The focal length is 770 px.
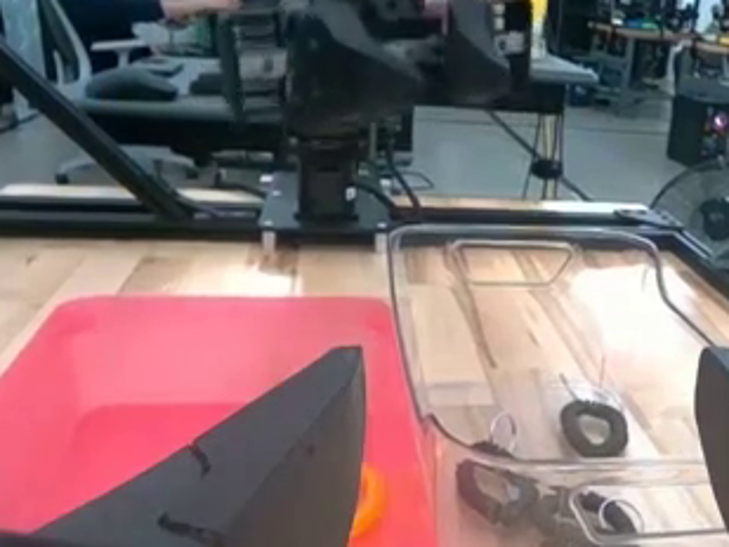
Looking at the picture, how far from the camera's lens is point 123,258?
2.316 feet

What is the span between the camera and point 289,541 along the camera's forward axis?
74 mm

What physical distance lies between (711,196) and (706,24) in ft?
8.703

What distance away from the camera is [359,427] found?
0.099 meters

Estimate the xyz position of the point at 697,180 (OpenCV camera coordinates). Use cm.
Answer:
(128.5, -36.0, 279.2)

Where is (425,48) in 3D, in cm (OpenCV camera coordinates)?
(3.5, -12.6, 42.1)

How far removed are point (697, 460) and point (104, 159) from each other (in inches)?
22.61

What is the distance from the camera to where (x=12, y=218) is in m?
0.755

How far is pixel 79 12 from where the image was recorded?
10.967ft

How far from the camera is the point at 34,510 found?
390 millimetres

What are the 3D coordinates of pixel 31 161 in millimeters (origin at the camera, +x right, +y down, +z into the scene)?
(-1453, -501, 3563)

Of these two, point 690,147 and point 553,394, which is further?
point 690,147

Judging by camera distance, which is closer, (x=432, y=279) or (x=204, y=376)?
(x=204, y=376)

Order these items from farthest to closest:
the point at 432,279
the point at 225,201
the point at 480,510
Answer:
the point at 225,201
the point at 432,279
the point at 480,510

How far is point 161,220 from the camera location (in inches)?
29.94

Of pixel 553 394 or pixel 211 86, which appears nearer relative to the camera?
pixel 553 394

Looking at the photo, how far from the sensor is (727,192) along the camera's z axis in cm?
275.3

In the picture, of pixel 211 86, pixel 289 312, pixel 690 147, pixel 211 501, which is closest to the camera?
pixel 211 501

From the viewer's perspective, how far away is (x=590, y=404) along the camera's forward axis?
0.476 metres

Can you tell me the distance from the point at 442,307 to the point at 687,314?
208mm

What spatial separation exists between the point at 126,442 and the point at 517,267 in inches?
15.73

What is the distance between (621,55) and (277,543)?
5.418 m

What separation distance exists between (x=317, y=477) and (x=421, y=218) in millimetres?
740
